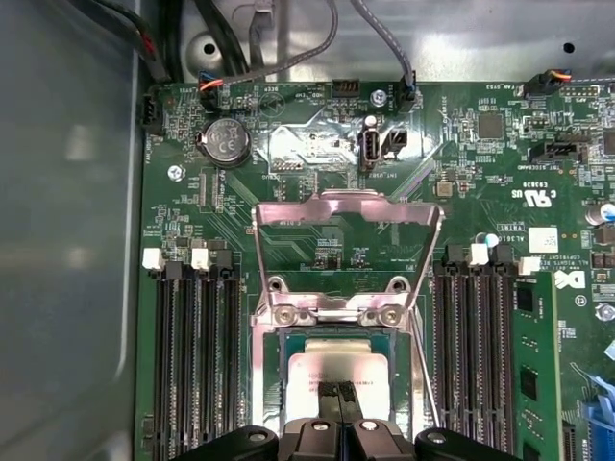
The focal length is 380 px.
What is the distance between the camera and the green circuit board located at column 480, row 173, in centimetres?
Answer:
roughly 17.5 cm
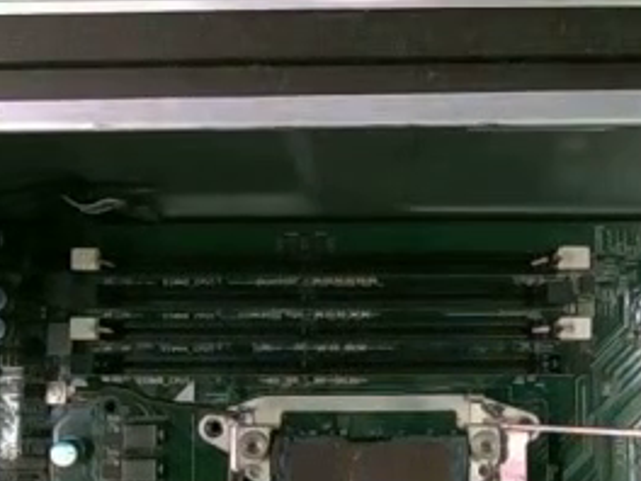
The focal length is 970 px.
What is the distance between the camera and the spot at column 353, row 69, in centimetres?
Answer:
roughly 15.1 cm
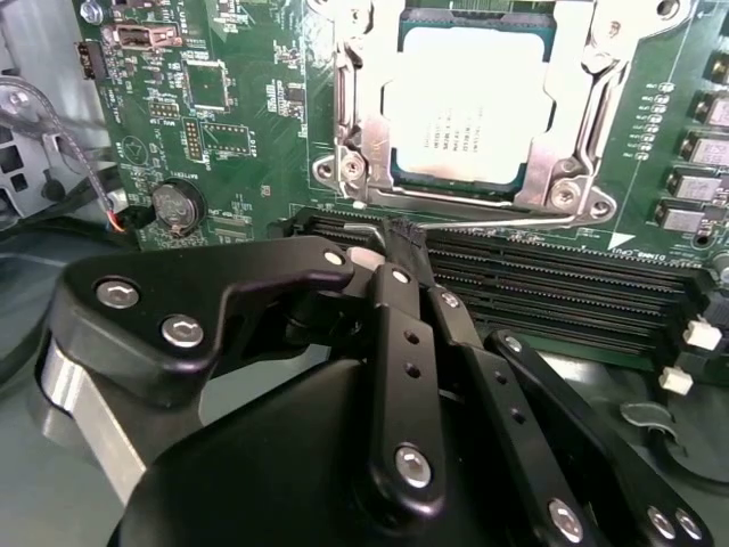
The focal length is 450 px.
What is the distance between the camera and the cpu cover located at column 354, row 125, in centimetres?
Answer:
roughly 14.8 cm
